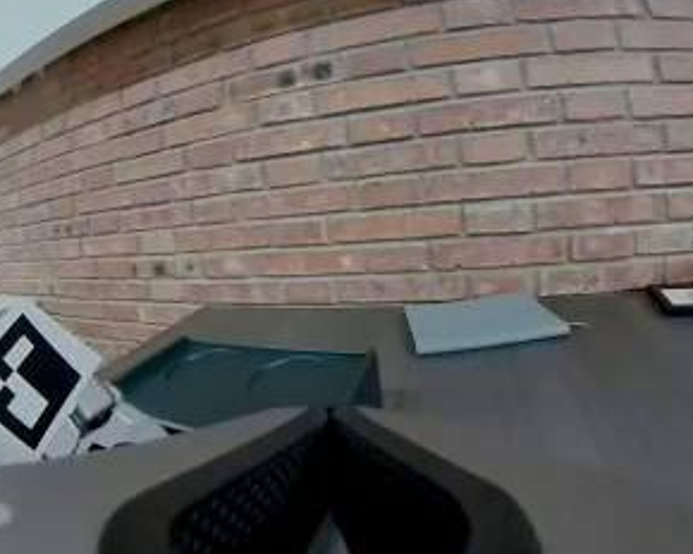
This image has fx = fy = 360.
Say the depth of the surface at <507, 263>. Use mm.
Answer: 595 millimetres.
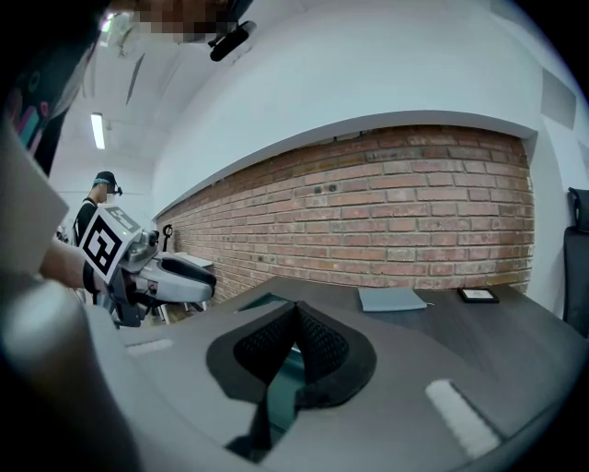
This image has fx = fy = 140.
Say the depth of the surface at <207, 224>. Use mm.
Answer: 1150 millimetres.
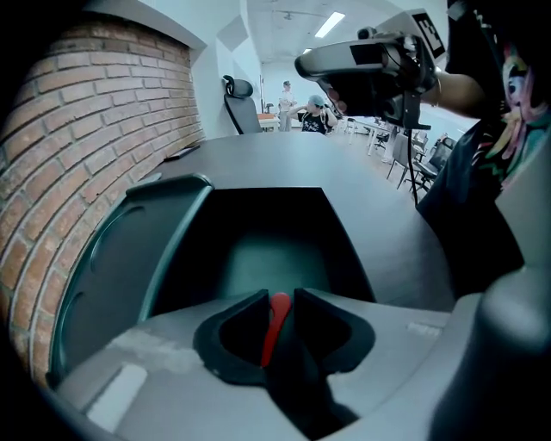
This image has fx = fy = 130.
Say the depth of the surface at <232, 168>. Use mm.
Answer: 313 millimetres.
